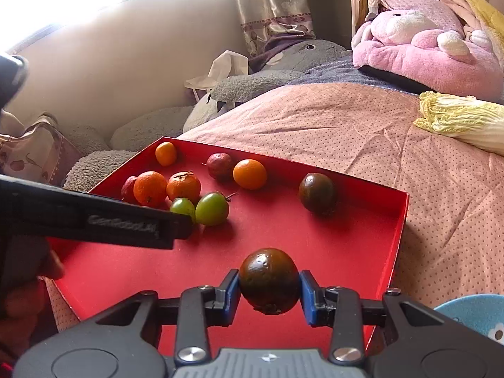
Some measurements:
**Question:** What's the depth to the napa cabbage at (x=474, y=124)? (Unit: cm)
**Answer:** 28.2 cm.

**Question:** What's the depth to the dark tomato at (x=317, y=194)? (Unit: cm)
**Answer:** 23.9 cm.

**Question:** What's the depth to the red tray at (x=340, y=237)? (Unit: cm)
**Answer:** 23.2 cm.

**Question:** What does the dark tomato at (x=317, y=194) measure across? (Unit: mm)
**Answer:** 40 mm.

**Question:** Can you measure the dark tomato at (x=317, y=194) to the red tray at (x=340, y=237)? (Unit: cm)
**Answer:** 4.5 cm.

